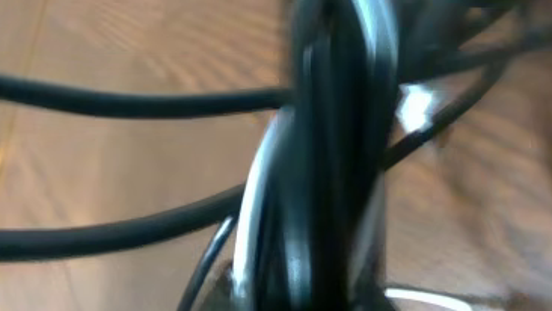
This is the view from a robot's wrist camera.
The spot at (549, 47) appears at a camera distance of 0.190 m.
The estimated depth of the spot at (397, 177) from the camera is 0.235 m.
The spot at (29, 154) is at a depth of 0.691 m.
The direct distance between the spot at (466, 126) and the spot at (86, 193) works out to 0.419 m.
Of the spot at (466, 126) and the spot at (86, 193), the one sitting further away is the spot at (86, 193).
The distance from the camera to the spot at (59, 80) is 0.641 m.
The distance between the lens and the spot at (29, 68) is 0.755 m.
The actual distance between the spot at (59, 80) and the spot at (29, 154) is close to 0.125 m.
